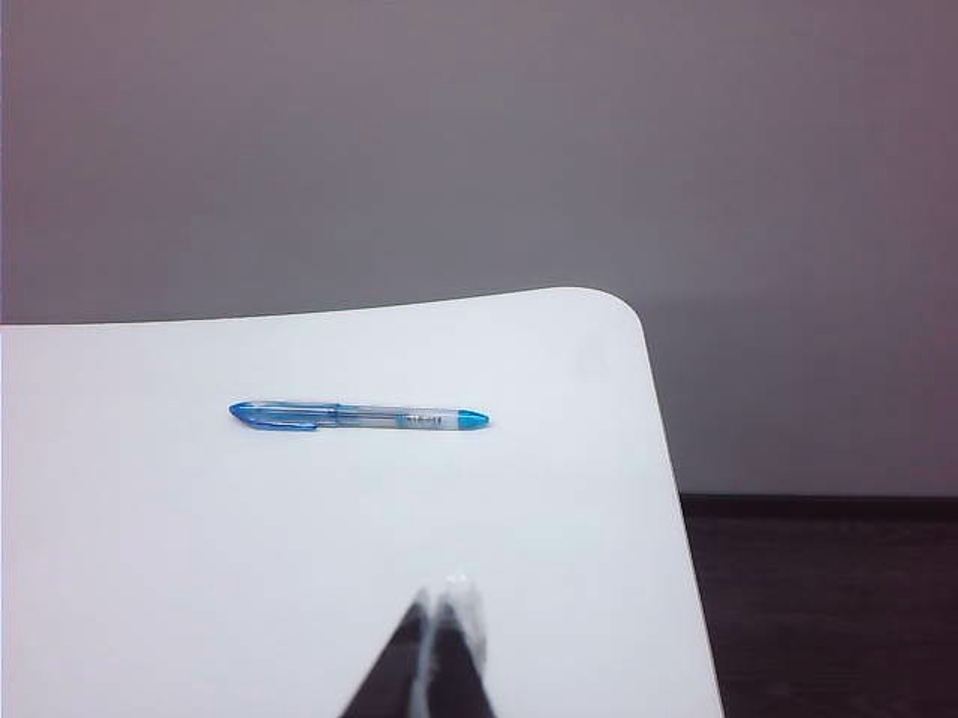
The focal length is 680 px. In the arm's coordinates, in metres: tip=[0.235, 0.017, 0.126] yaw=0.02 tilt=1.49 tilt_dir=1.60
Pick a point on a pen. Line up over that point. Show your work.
Pen: pixel (261, 415)
Where the gripper would land: below the picture
Offset right in the picture ≈ -0.145 m
Offset up in the picture ≈ 0.248 m
Picture right, in the arm's axes = (cos(yaw), sin(yaw)) = (cos(0.02), sin(0.02)) = (1.000, 0.020)
Picture up, in the arm's axes = (-sin(yaw), cos(yaw)) = (-0.020, 1.000)
Move = offset right · picture right + offset up · picture up = -0.145 · (1.000, 0.020) + 0.248 · (-0.020, 1.000) = (-0.150, 0.245) m
Goal = tip + move = (0.235, 0.017) + (-0.150, 0.245) = (0.085, 0.262) m
Length of the move = √((-0.150)² + 0.245²) = 0.287 m
Already lined up (within 0.02 m)? 0.287 ≥ 0.02, so no
